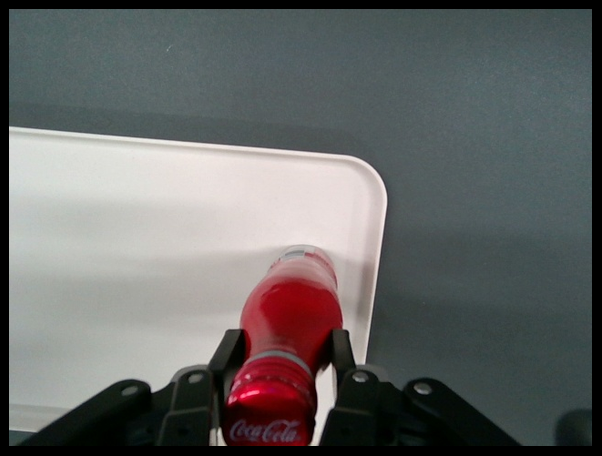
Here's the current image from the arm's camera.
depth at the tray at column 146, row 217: 28.2 centimeters.
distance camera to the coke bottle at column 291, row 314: 15.2 centimeters.
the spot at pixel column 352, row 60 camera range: 25.6 centimeters.
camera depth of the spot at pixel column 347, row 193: 27.5 centimeters.
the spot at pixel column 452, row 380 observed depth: 31.1 centimeters.
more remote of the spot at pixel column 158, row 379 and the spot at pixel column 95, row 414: The spot at pixel column 158, row 379.
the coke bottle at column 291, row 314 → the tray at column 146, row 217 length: 18.5 centimeters.
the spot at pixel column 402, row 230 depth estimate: 28.3 centimeters.
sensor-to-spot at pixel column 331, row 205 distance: 27.7 centimeters.
